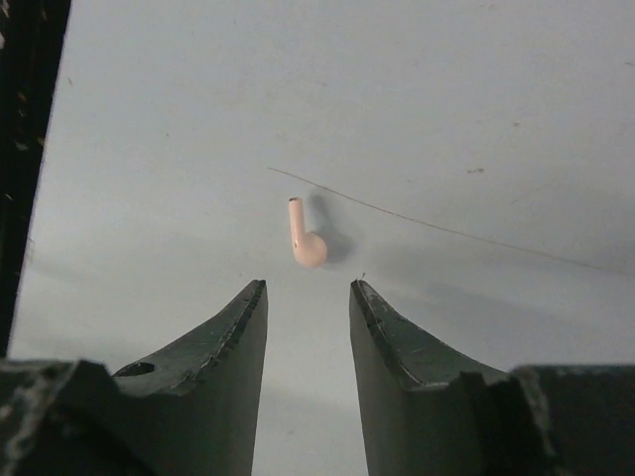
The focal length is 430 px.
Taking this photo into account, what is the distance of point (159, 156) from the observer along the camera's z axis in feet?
0.600

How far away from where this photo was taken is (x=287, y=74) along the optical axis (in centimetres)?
17.9

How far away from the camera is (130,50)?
172 millimetres

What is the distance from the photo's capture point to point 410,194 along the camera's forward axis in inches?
7.72

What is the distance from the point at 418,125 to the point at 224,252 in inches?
4.08

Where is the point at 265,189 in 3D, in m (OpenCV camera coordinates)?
(-0.023, -0.021, 0.190)

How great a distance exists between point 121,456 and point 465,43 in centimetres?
19.3

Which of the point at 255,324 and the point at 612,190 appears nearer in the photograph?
the point at 255,324

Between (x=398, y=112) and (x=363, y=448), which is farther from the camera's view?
(x=363, y=448)

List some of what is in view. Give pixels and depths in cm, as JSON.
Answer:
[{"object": "loose earbud", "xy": [306, 238], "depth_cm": 19.3}, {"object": "table", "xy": [480, 119], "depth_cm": 19.0}]

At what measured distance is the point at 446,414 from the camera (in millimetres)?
49

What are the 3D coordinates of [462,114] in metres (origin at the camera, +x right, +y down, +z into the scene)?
(0.064, -0.054, 0.189)

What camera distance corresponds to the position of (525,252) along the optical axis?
0.208m

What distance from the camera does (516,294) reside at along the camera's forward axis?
21.3cm

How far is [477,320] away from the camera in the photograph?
0.214 meters

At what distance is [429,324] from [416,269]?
1.19 inches

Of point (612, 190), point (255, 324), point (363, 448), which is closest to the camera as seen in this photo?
point (255, 324)

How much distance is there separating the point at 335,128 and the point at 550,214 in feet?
0.362
